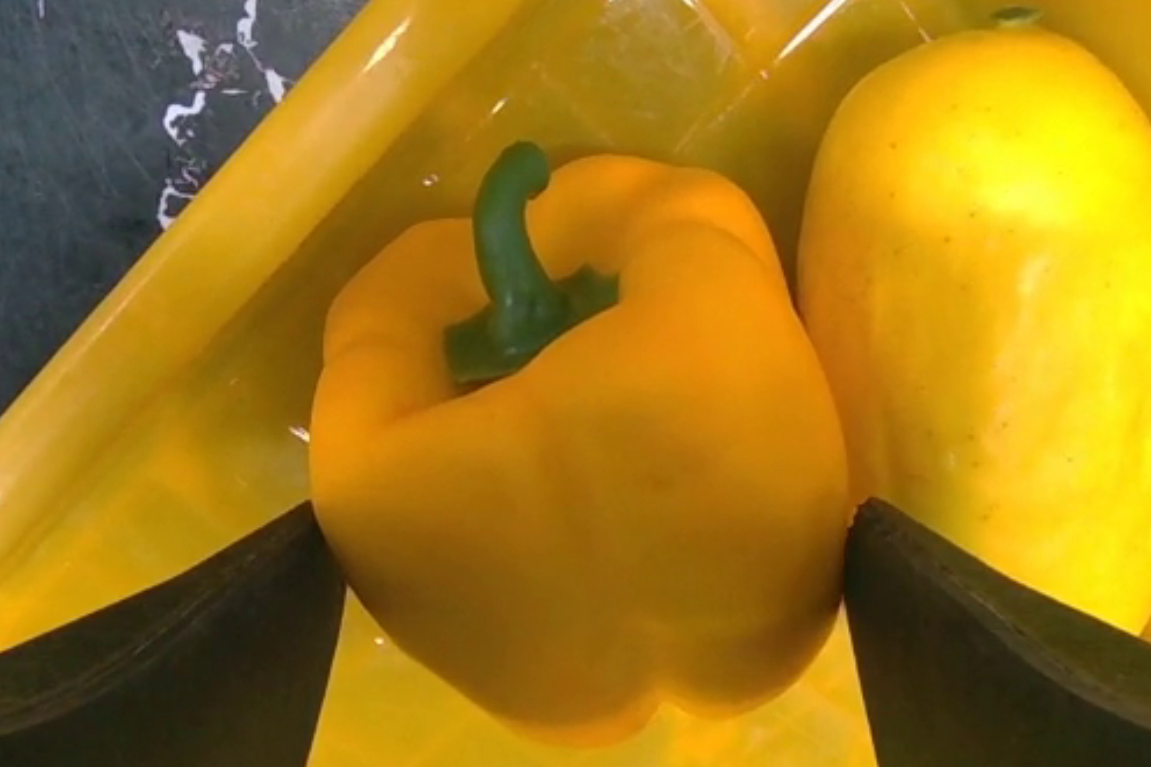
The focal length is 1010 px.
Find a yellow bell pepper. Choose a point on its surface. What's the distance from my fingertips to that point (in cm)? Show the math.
Where the fingertips would meet: at (550, 506), depth ≈ 14.9 cm
Yellow bell pepper: at (577, 459), depth ≈ 11.2 cm
Forward = object depth − fingertip depth = 11.2 − 14.9 = -3.7 cm
Right of the fingertips ≈ 0.5 cm
Down from the fingertips ≈ -1.0 cm
Total distance = √(forward² + right² + down²) = √((-3.7)² + 0.5² + (-1.0)²) = 3.9 cm
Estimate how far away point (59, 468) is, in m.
0.12
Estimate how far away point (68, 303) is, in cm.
17.5
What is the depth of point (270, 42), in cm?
16.2
